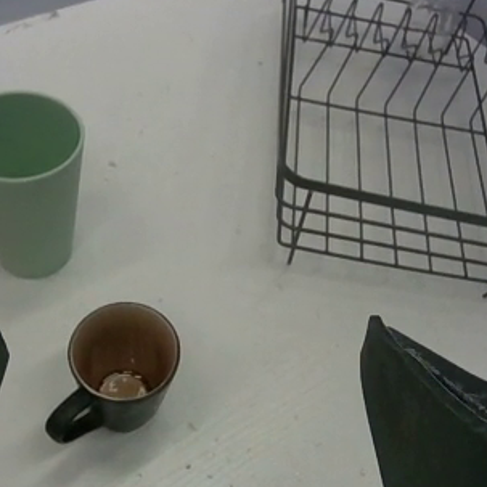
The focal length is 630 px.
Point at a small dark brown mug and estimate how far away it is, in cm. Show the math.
Position in the image: (122, 349)
Endpoints: (103, 425), (137, 305)
Apparent size = sqrt((137 - 103)^2 + (425 - 305)^2) = 125 px
Actual size: about 8.1 cm
Distance = focal length * actual size / apparent size = 630 * 8.1 / 125 = 40.8 cm
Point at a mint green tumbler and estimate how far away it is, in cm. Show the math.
Position in the image: (15, 143)
Endpoints: (16, 92), (16, 275)
Apparent size = 275 - 92 = 183 px
Actual size: about 13.8 cm
Distance = focal length * actual size / apparent size = 630 * 13.8 / 183 = 47.5 cm
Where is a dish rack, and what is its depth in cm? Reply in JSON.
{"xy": [429, 161], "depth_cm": 63.4}
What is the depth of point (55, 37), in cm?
67.9
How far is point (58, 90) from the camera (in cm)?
62.9
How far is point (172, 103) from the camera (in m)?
0.638
